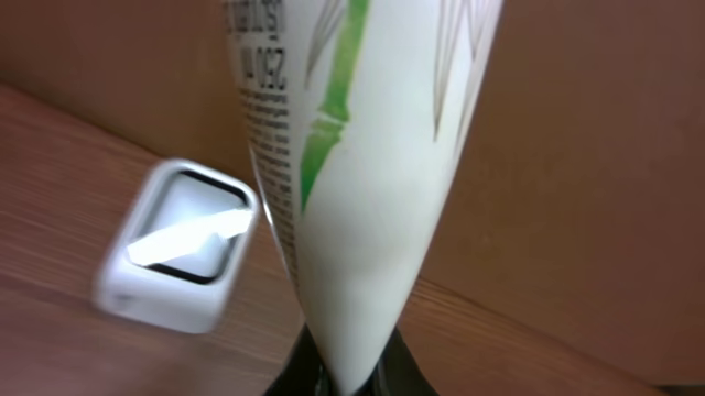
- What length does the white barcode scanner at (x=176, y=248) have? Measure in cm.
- It's 14.6 centimetres long.
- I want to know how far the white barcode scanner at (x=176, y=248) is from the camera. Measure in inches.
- The white barcode scanner at (x=176, y=248) sits about 11.7 inches away.
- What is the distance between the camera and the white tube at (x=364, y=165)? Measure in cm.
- Depth: 5.8 centimetres.
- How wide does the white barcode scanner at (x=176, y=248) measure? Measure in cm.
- 9.8 centimetres, roughly.
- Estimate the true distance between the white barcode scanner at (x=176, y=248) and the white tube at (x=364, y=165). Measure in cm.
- That's roughly 28.4 centimetres.
